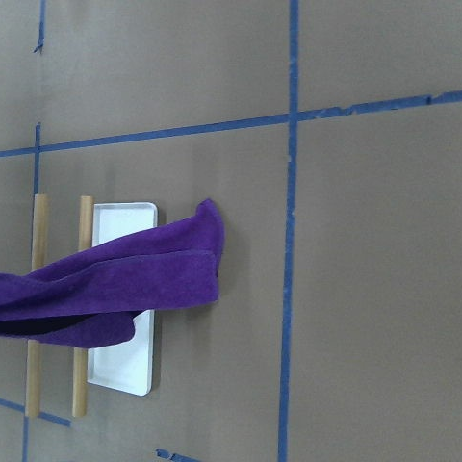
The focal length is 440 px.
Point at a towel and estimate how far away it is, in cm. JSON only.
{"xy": [84, 298], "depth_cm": 44.3}
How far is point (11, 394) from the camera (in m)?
0.703
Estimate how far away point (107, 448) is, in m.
0.598
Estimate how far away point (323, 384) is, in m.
0.452
